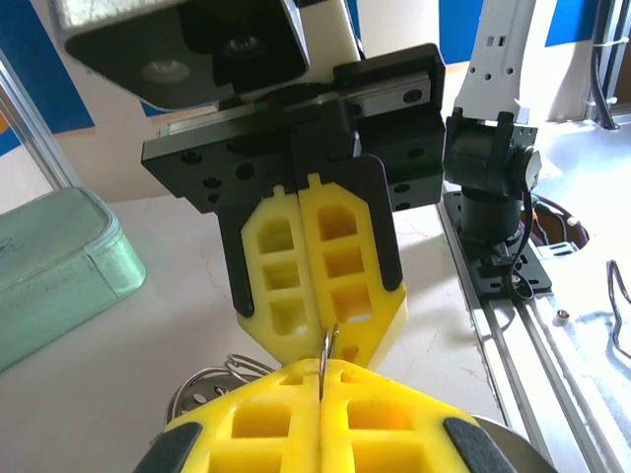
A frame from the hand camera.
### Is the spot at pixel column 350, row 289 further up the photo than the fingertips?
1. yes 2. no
1

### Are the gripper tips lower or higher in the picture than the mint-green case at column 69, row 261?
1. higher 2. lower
2

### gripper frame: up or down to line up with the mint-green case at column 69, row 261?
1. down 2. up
1

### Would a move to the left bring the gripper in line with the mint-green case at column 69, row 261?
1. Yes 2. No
1

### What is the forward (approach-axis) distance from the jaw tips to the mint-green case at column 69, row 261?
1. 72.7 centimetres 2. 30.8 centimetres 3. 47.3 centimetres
2

